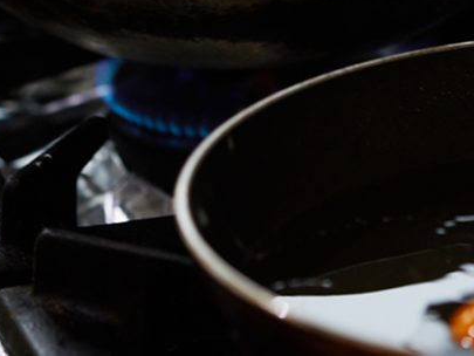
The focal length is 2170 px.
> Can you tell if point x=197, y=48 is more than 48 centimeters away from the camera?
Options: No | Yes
Yes
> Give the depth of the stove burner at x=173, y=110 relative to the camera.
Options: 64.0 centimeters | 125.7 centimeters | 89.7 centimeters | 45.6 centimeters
89.7 centimeters
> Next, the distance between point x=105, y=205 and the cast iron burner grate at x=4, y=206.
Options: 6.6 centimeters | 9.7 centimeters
6.6 centimeters
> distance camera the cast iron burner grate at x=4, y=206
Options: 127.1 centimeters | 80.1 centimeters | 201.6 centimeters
80.1 centimeters
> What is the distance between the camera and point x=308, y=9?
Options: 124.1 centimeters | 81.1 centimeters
81.1 centimeters
